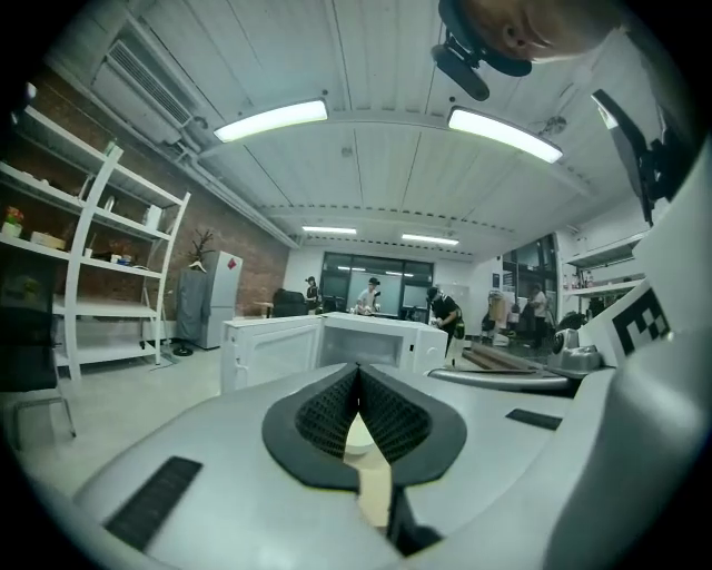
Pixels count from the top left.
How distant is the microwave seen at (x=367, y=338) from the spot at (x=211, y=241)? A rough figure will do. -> Looks like 3.2 m.
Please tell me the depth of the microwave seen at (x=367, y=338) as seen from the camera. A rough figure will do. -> It's 0.8 m away.
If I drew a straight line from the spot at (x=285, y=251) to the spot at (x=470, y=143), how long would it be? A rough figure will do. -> Roughly 5.1 m in a straight line.
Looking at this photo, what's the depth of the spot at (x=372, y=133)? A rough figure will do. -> The depth is 1.5 m.
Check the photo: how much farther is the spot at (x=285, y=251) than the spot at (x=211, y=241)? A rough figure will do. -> By about 2.6 m.
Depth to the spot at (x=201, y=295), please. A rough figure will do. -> Around 1.8 m.
